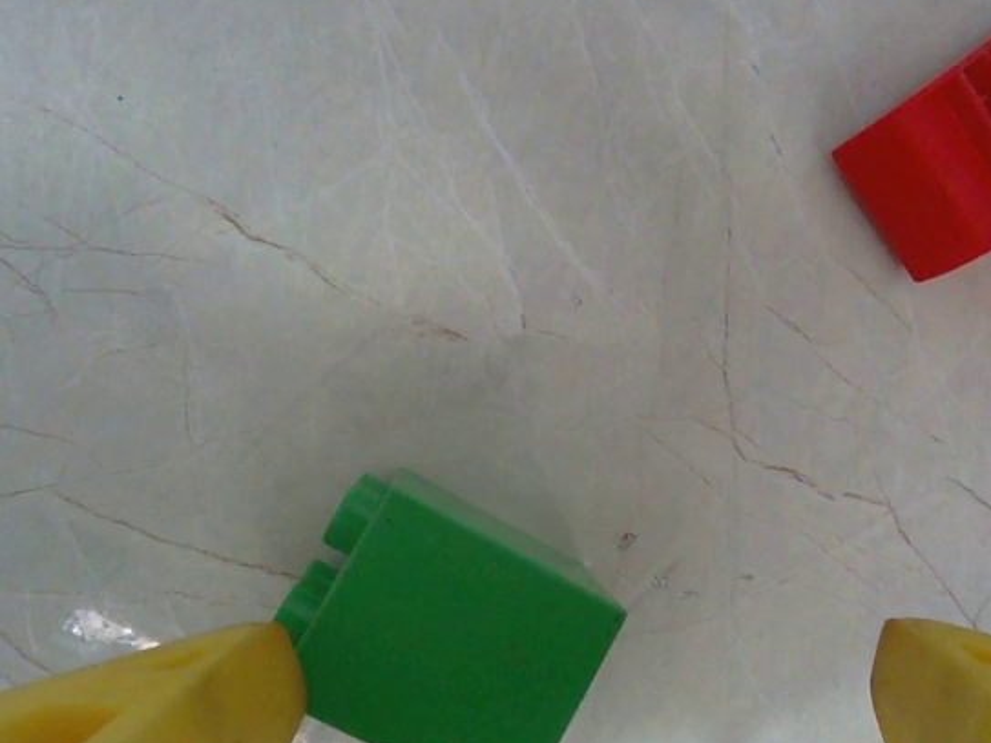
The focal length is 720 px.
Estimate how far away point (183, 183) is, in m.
0.120
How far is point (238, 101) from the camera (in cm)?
12.2
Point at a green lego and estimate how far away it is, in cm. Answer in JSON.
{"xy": [451, 647], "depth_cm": 10.0}
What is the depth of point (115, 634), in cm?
11.6
